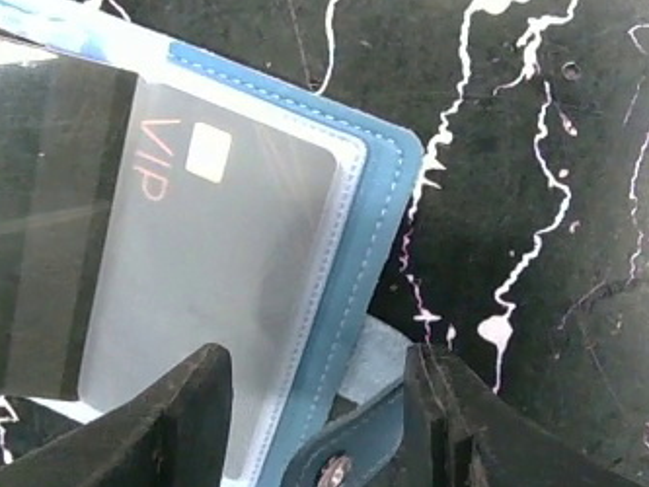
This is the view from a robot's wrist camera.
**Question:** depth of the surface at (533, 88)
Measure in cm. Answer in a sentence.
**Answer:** Relative to the camera, the surface at (533, 88) sits at a depth of 14.5 centimetres.

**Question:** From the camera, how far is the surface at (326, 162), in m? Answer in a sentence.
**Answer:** From where the picture was taken, the surface at (326, 162) is about 0.155 metres away.

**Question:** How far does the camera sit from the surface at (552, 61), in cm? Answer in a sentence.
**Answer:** The depth of the surface at (552, 61) is 14.3 centimetres.

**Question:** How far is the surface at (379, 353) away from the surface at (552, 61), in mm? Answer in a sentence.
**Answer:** The segment joining the surface at (379, 353) and the surface at (552, 61) has a length of 71 millimetres.

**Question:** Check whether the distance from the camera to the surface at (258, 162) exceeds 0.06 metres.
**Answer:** Yes.

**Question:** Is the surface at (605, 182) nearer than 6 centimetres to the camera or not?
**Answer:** No.

